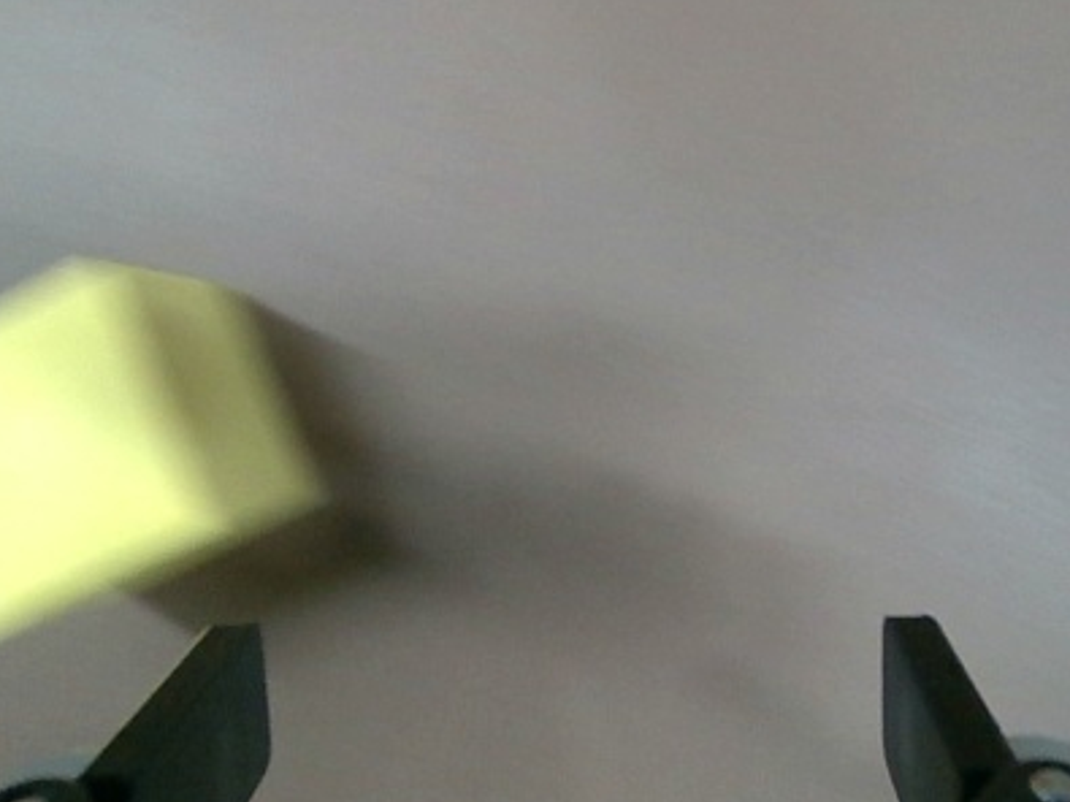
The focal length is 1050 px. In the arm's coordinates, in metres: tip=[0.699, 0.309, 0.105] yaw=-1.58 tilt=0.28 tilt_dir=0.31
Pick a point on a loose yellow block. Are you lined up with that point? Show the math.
Loose yellow block: pixel (79, 440)
Where the gripper would land: (638, 542)
Offset right in the image: about -0.113 m
Offset up in the image: about 0.029 m
Image right, in the arm's axes = (cos(yaw), sin(yaw)) = (cos(-1.58), sin(-1.58)) = (-0.009, -1.000)
Image up, in the arm's axes = (-sin(yaw), cos(yaw)) = (1.000, -0.009)
Move = offset right * image right + offset up * image up = -0.113 * (-0.009, -1.000) + 0.029 * (1.000, -0.009) = (0.030, 0.113) m
New position = tip + move = (0.699, 0.309) + (0.030, 0.113) = (0.729, 0.422) m
Length of the move = sqrt(0.030^2 + 0.113^2) = 0.117 m
Lined up (within 0.02 m)? 0.117 >= 0.02, so no
